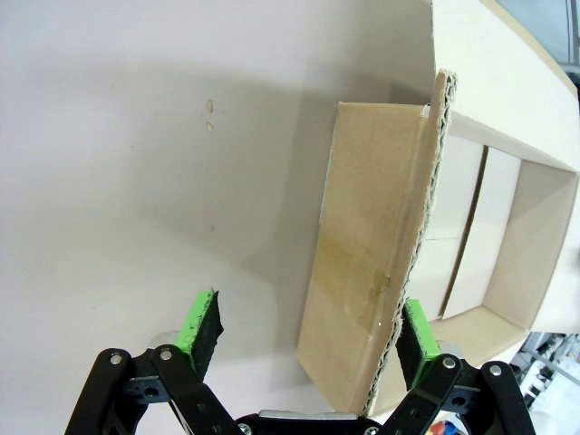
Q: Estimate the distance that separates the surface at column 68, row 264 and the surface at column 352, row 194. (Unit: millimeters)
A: 225
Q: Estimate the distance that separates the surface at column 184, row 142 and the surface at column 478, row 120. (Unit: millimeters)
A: 208
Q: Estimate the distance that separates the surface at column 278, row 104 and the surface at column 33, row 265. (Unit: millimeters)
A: 234
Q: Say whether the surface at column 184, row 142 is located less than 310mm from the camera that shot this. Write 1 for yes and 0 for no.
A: 1
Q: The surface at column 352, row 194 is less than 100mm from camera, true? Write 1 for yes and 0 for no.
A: 0
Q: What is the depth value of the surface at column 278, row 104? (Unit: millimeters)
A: 245
